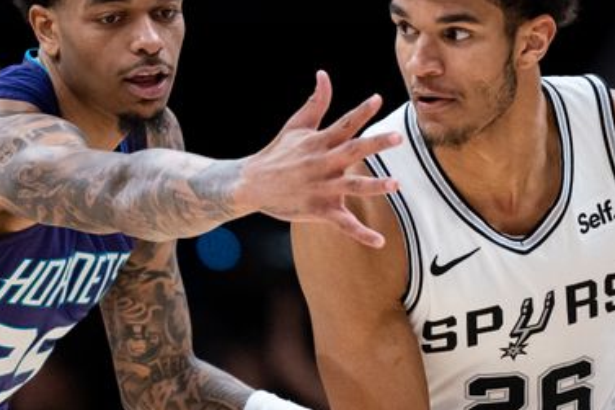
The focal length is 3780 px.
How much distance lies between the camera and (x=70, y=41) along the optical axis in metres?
8.04

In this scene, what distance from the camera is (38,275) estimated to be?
25.8 feet

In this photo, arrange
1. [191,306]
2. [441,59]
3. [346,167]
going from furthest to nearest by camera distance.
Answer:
1. [191,306]
2. [441,59]
3. [346,167]

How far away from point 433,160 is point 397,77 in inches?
542

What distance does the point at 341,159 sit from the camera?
6212 millimetres

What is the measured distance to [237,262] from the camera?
818 inches

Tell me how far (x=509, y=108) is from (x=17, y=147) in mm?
1180

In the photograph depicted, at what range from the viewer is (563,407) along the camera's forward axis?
8.12 metres

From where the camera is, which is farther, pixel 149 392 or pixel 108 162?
pixel 149 392

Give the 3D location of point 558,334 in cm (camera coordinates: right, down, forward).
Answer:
(53, 27, 799)

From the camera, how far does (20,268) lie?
7.82 metres

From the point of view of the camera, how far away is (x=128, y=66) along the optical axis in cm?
790

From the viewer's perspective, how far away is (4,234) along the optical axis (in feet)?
25.5

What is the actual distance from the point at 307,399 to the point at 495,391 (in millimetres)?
7255

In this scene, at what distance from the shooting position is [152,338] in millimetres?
8899

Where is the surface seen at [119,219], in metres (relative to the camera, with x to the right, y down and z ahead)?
(-0.34, 0.03, 6.85)

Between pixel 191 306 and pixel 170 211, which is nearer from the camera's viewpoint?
pixel 170 211

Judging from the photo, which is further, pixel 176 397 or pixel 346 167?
pixel 176 397

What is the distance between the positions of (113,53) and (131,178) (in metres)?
1.08

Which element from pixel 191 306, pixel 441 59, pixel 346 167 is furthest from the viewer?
pixel 191 306

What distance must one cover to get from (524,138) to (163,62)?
2.57ft

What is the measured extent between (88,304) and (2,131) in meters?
1.00

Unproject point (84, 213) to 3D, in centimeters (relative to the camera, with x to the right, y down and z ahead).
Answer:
(-41, 2, 696)
